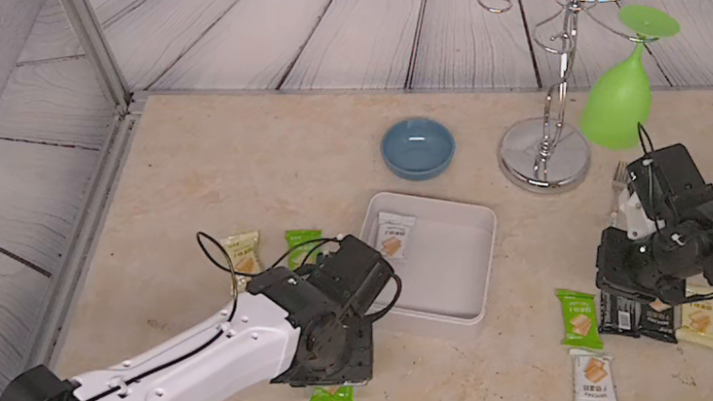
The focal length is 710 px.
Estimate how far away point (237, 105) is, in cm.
123.4
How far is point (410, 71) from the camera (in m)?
1.25
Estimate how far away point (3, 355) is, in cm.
93.8
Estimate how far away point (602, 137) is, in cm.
92.7
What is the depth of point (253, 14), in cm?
115.2
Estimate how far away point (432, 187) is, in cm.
111.3
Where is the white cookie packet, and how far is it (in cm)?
(595, 389), 88.2 cm
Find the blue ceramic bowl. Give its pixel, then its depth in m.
(415, 150), 1.142 m
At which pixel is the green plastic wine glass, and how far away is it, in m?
(615, 103), 0.898 m
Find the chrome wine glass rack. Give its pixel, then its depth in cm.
(546, 154), 112.6 cm
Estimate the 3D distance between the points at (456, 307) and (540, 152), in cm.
30.8
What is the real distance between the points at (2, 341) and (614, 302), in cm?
81.4
